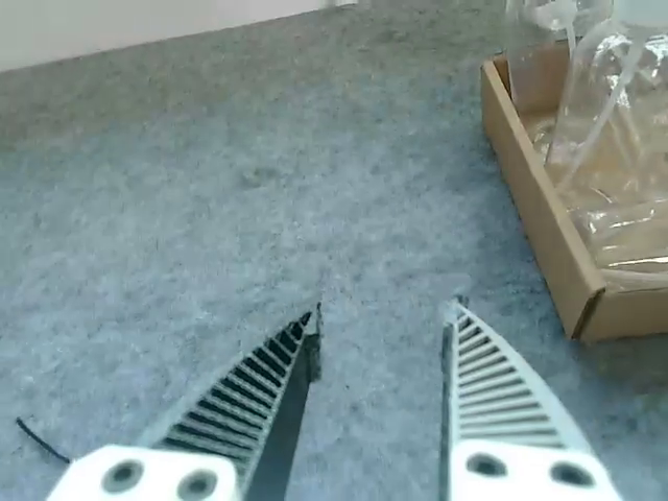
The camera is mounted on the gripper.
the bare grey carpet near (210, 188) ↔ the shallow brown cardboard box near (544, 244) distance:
19.8 cm.
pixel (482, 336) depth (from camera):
11.0 cm.
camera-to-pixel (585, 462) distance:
7.5 cm.
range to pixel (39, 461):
21.1 cm.
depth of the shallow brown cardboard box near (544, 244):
20.6 cm.
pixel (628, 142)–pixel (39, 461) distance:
33.2 cm.
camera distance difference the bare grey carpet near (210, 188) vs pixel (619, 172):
5.6 cm.
